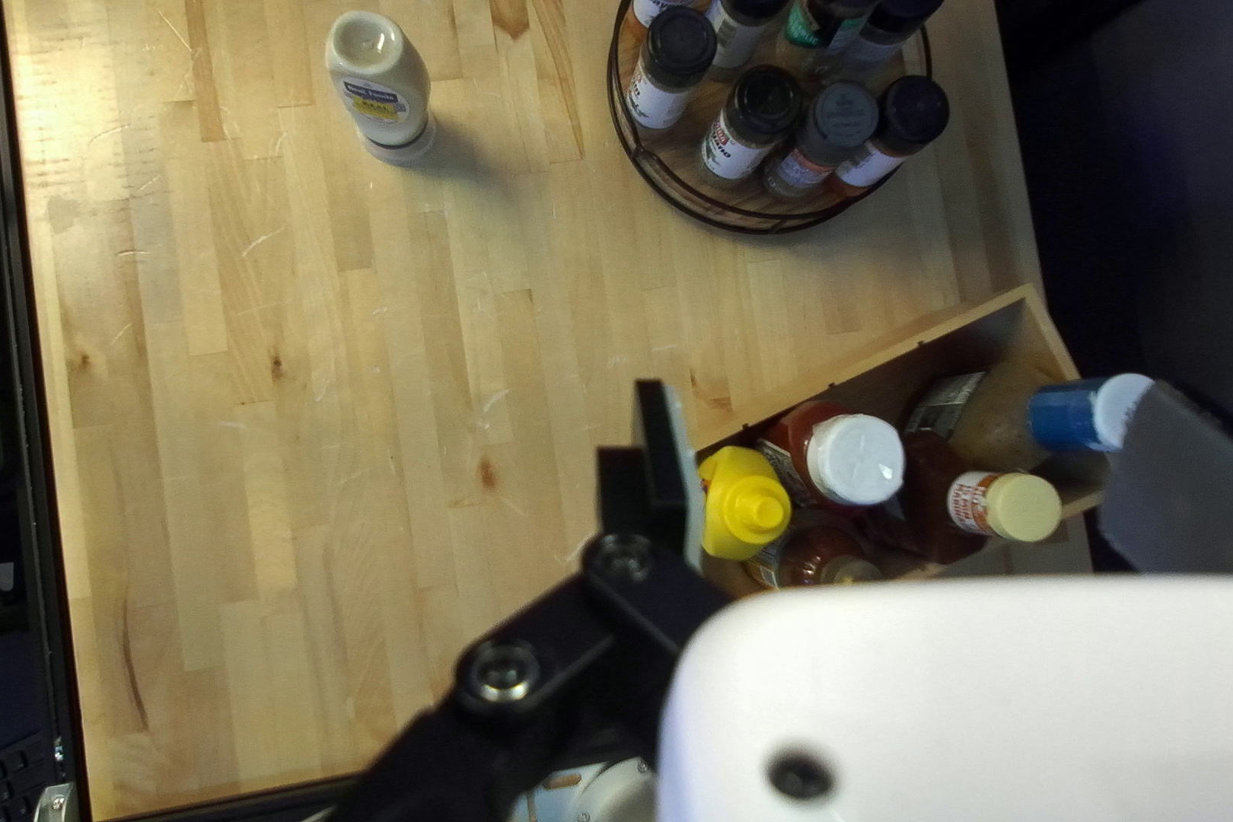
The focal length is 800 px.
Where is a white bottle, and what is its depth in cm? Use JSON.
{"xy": [375, 64], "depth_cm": 47.4}
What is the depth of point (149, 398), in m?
0.578
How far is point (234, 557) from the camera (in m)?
0.576
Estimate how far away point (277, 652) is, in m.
0.575
